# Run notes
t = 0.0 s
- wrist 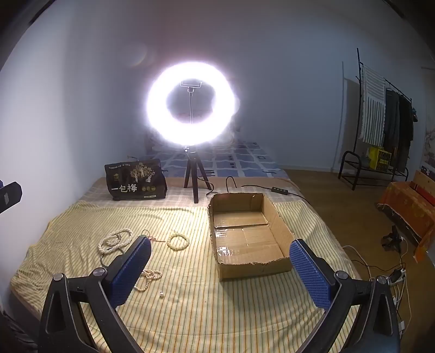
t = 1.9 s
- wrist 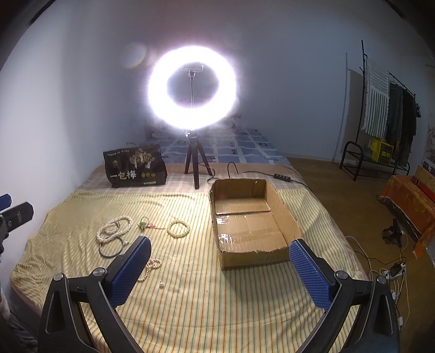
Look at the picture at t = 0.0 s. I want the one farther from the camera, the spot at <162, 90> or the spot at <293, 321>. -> The spot at <162, 90>, I'd say.
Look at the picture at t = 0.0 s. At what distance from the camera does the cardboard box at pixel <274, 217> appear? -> It's 42.6 centimetres away.
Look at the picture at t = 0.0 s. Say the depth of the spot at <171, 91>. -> About 46.2 centimetres from the camera.
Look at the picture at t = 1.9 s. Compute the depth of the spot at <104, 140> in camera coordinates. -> 73.7 centimetres.
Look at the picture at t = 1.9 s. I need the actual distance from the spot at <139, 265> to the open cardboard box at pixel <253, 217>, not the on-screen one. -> I'd say 37.5 centimetres.
